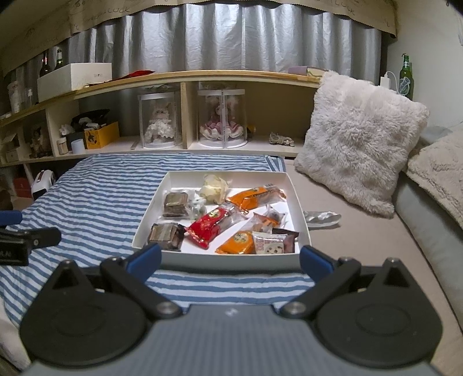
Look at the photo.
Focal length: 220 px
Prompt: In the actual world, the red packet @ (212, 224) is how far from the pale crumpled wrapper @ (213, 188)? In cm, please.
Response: 10.8 cm

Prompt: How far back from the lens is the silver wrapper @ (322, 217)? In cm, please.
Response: 48.7 cm

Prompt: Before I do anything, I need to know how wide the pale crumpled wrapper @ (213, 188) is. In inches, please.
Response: 2.4 in

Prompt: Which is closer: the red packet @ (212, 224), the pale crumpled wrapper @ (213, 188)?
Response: the red packet

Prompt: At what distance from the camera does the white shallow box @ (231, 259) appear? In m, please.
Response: 0.340 m

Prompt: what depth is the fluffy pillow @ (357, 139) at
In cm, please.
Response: 49.0 cm

